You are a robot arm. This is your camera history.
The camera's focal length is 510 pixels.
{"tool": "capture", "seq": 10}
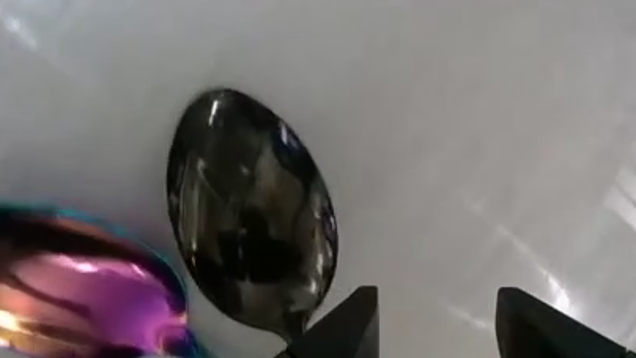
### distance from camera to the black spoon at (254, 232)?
Approx. 16.8 cm

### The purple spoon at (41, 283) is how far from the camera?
Approx. 15.6 cm

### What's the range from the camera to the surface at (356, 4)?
Approx. 18.8 cm

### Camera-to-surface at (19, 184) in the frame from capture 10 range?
Approx. 16.0 cm

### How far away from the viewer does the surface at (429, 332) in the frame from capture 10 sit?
Approx. 22.0 cm

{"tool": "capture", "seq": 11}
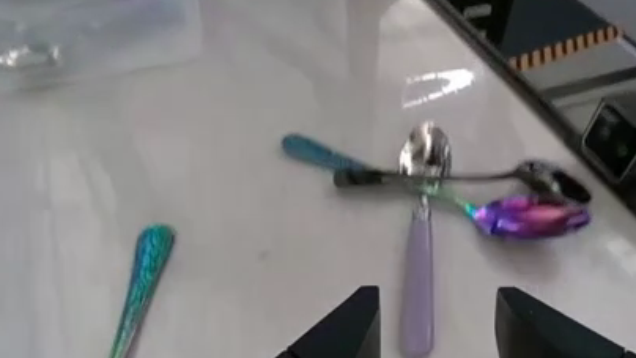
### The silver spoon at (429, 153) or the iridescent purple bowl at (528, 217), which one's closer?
The iridescent purple bowl

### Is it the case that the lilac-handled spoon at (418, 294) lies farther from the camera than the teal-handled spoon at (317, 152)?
No

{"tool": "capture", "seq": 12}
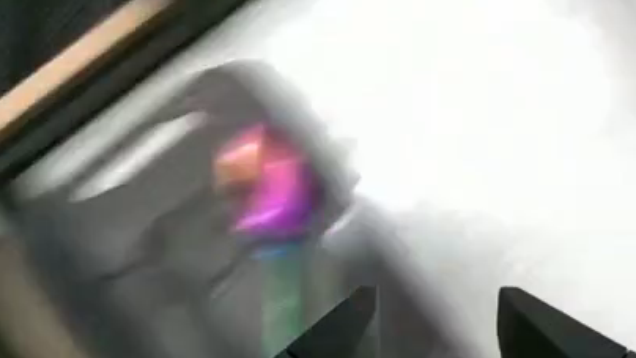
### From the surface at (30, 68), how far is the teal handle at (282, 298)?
Approx. 22.5 cm

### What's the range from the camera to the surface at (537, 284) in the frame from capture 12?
Approx. 28.4 cm

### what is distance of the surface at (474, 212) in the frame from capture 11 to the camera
Approx. 31.8 cm

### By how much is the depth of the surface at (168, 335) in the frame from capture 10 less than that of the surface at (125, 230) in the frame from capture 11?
15.4 cm

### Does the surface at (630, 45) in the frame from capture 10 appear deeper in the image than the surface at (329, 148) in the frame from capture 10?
Yes

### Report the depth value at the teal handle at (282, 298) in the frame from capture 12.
Approx. 31.1 cm

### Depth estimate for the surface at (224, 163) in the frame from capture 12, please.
Approx. 32.9 cm

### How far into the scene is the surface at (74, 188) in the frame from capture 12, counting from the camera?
Approx. 33.5 cm

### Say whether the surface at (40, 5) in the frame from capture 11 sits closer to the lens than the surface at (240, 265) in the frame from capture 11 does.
No

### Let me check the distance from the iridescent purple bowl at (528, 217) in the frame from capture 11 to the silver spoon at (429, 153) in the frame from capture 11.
Approx. 8.4 cm

